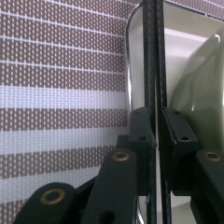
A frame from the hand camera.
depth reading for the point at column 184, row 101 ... 0.085 m
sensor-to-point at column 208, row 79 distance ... 0.081 m
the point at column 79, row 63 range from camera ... 0.122 m
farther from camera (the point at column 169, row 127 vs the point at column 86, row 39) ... the point at column 86, row 39
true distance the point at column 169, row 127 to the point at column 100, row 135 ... 0.053 m
